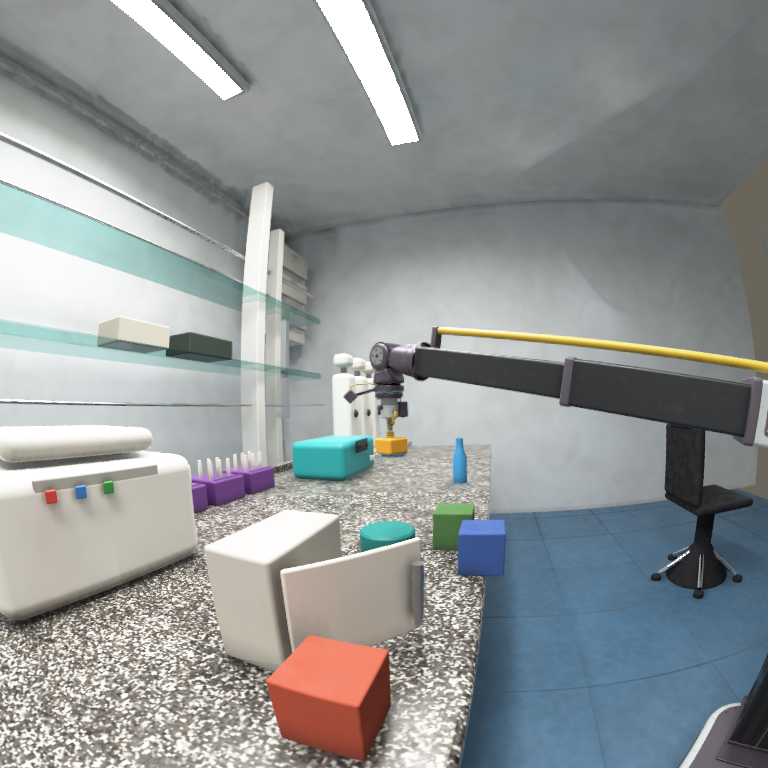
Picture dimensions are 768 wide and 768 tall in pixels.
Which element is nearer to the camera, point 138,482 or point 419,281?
point 138,482

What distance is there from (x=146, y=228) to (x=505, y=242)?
137.61 inches

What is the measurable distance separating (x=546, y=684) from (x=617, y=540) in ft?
5.841

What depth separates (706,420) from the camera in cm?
37.5

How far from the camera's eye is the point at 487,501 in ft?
3.807

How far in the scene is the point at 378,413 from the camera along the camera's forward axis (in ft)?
8.491

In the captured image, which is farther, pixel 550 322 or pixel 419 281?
pixel 419 281

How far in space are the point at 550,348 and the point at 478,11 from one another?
3.057 m

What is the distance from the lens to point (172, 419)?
2.626 m

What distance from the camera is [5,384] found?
1.273 meters

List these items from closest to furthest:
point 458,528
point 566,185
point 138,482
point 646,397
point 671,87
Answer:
1. point 646,397
2. point 138,482
3. point 458,528
4. point 671,87
5. point 566,185

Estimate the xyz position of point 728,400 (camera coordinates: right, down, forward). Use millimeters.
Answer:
(483, 23, 352)

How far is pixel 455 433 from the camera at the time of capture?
370.9 centimetres

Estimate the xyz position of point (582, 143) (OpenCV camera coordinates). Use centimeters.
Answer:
(177.4, -214.9, 244.1)

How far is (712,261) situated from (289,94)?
4.647 metres

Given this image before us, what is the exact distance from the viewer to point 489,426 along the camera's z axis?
3.612 meters

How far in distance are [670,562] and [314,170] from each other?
4.351 metres

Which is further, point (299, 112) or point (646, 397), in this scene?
point (299, 112)

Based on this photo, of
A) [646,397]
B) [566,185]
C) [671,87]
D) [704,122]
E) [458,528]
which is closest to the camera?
[646,397]

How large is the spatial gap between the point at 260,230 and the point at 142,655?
2.693 meters

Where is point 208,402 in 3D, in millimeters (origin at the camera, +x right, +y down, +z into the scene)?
(-1594, 168, 3064)

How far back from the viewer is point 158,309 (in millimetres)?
2503

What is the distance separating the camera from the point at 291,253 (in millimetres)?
3735
